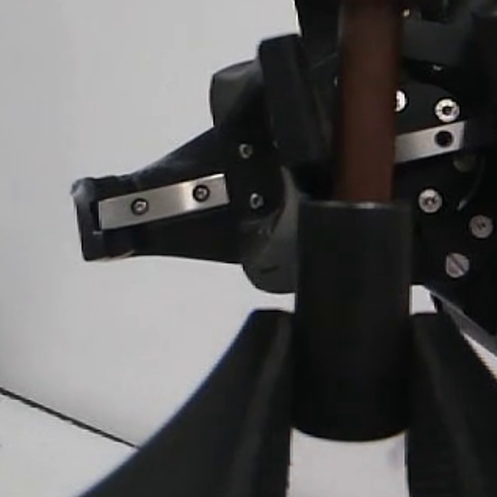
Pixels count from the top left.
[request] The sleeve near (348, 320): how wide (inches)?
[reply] 0.6 in.
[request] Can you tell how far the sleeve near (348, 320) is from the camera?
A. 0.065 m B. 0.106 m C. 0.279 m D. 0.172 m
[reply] B. 0.106 m
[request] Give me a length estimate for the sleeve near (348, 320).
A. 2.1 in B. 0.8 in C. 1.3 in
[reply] C. 1.3 in
